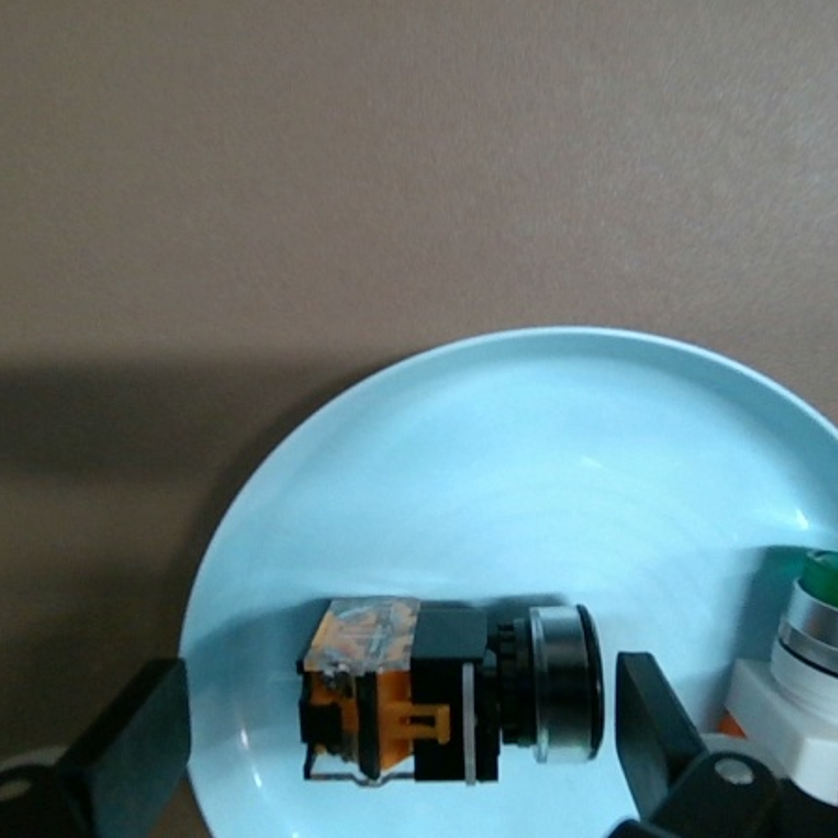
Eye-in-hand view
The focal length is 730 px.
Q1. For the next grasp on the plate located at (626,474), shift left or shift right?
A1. right

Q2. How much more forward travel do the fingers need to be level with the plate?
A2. ~21 millimeters

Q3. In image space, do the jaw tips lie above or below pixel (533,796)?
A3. above

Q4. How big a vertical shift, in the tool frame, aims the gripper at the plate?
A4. 41 millimeters up

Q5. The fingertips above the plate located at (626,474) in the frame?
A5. no

